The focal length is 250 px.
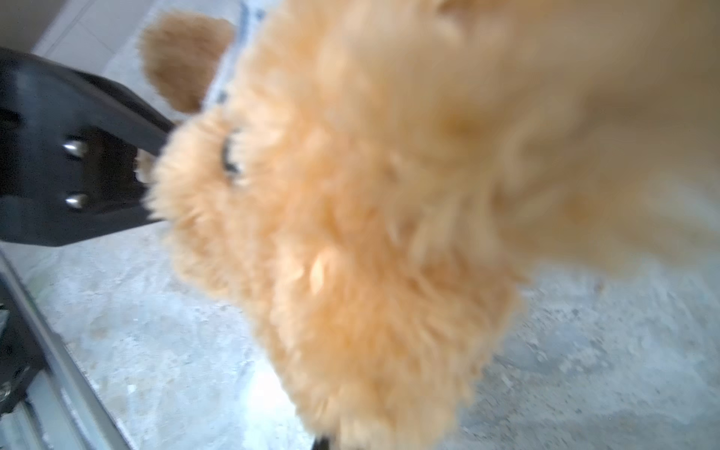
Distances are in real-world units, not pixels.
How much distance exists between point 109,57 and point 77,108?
2.020 ft

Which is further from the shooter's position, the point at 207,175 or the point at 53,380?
the point at 53,380

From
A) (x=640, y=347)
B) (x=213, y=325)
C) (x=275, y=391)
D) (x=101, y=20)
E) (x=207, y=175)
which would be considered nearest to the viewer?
(x=207, y=175)

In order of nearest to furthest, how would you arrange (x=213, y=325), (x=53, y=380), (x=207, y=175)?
(x=207, y=175)
(x=213, y=325)
(x=53, y=380)

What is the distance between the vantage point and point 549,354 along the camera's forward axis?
13.7 cm

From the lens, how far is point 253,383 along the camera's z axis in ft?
0.600

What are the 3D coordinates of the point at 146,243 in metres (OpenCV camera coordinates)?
(-0.211, 0.001, 0.268)

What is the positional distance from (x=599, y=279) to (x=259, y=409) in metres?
0.222

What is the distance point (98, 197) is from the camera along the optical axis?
0.108m

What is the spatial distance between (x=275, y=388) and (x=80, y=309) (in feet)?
0.818

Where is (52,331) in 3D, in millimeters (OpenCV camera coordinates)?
(-314, 88, 270)

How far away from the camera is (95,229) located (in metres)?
0.108

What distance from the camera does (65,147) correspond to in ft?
0.317

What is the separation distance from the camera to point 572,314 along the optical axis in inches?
5.50

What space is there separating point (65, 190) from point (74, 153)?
14 mm

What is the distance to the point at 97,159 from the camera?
0.347ft

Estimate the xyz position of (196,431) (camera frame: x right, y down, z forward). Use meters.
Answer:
(-0.109, 0.129, 0.185)

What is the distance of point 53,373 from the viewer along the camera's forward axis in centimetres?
25.0

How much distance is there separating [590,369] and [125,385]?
332 millimetres

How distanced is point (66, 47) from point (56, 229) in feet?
1.990

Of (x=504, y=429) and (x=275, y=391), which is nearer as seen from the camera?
(x=504, y=429)

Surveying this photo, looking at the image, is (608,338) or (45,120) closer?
(45,120)

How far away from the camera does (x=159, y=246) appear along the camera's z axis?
26.0 cm
